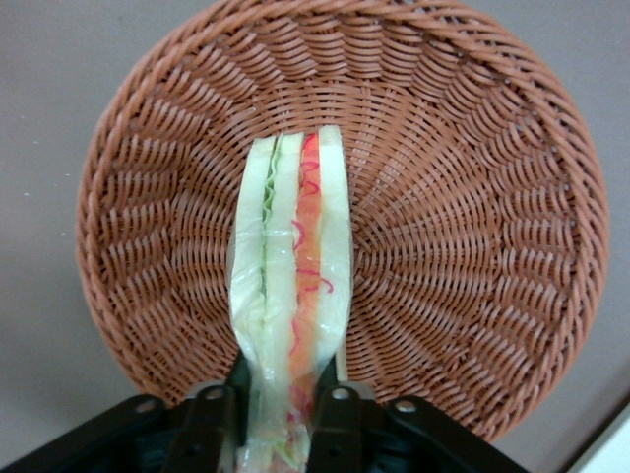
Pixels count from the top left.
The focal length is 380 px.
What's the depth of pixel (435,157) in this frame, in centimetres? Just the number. 23.2
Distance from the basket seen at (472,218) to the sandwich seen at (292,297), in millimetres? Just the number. 147
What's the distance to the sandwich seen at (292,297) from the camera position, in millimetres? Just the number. 146
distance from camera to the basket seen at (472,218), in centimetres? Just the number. 24.0
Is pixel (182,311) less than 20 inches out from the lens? yep
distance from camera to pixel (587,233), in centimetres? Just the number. 19.4
